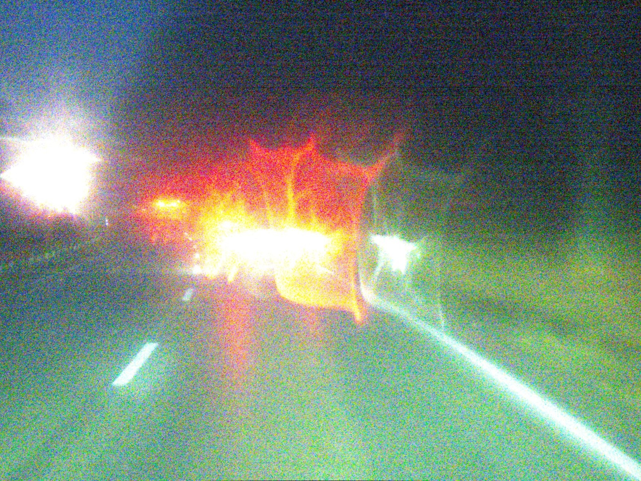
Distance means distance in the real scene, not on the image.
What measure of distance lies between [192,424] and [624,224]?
48.9 ft

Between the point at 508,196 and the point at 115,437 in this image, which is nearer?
the point at 115,437

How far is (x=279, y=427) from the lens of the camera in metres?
10.0

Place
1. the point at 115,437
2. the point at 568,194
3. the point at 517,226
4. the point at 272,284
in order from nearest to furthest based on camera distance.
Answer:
1. the point at 115,437
2. the point at 272,284
3. the point at 568,194
4. the point at 517,226

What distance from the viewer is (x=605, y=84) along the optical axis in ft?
77.5

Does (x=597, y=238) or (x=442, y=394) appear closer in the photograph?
(x=442, y=394)

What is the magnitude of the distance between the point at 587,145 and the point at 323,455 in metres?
16.0

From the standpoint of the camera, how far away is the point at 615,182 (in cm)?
2373

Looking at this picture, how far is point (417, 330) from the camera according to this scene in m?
18.9

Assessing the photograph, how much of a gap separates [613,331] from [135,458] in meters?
9.30

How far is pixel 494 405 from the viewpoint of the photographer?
1139 centimetres

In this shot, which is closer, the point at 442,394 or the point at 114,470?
the point at 114,470

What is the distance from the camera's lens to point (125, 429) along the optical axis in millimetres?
9822

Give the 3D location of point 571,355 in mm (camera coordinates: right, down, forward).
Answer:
(2460, 1121, 13471)

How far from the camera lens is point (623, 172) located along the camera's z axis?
24.1 meters

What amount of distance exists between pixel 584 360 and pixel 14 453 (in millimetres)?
6143

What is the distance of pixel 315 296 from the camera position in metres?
28.0

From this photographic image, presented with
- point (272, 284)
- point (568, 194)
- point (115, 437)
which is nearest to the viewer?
point (115, 437)

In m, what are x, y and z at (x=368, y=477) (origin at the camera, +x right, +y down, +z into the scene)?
(0.28, 1.40, 8.17)

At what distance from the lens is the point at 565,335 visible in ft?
51.9

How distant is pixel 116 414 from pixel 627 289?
13.2 m

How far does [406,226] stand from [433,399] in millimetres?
18819

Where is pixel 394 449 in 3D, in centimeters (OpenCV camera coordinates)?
(49, 137, 913)
